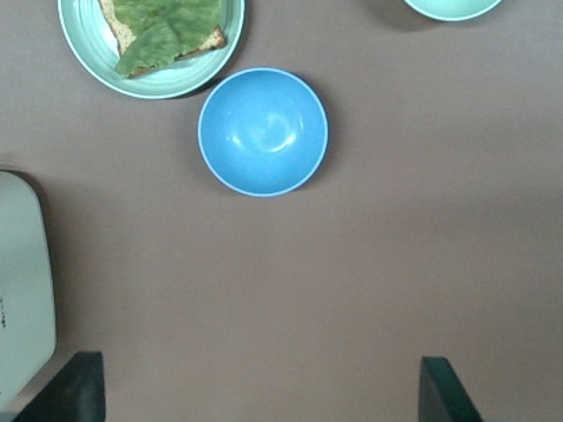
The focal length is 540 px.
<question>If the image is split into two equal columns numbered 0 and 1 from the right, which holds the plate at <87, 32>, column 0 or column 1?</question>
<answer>column 1</answer>
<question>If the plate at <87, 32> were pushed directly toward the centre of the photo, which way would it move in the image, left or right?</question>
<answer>right</answer>
